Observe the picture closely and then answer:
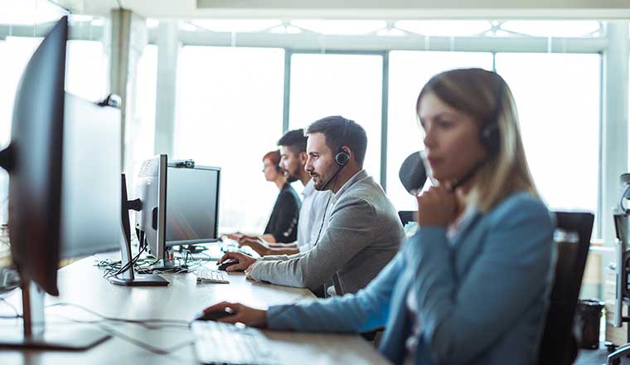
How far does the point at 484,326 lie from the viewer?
37.5 inches

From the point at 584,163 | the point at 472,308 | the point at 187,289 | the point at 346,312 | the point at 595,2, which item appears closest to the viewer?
the point at 472,308

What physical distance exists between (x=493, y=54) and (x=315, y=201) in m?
2.84

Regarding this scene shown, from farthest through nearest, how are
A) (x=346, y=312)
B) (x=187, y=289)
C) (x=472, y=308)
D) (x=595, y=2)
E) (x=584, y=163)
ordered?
(x=584, y=163)
(x=595, y=2)
(x=187, y=289)
(x=346, y=312)
(x=472, y=308)

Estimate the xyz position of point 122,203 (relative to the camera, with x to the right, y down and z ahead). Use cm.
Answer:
(-68, 7, 215)

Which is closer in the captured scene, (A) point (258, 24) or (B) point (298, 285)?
(B) point (298, 285)

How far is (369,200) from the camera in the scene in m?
2.22

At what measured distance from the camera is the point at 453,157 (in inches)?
42.2

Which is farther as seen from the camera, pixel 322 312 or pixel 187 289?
pixel 187 289

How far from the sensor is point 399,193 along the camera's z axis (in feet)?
18.5

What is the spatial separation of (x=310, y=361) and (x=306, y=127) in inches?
69.7

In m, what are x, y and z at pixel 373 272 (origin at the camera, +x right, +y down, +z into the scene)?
(0.21, 0.32, 2.19)

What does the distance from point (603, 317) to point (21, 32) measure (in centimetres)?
441

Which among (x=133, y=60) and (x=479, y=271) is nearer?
(x=479, y=271)

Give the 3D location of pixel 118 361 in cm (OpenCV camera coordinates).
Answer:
(-35, 32, 110)

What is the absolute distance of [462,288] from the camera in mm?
986

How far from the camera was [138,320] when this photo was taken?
4.77ft

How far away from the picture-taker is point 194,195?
2.83 m

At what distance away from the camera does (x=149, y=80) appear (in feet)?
18.4

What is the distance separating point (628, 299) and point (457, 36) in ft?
9.65

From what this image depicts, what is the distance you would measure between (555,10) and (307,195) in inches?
96.3

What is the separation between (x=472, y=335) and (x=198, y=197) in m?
2.09

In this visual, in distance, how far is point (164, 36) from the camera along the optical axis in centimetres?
559
